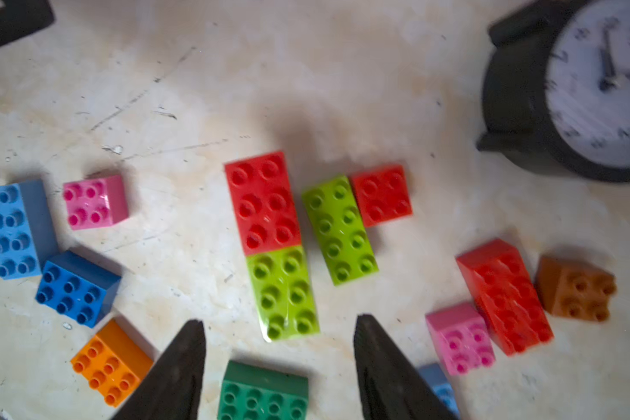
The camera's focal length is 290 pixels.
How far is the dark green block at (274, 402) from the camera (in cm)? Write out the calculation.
Real size ≈ 6.1 cm
Opposite edges: (221, 391), (306, 410)
Size in the image = √((306 - 221)² + (410 - 391)²) = 87 px
Depth = focal length · real size / size in the image = 290 · 6.1 / 87 = 20.3 cm
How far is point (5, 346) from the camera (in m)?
0.24
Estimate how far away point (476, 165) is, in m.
0.20
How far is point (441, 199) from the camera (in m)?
0.20
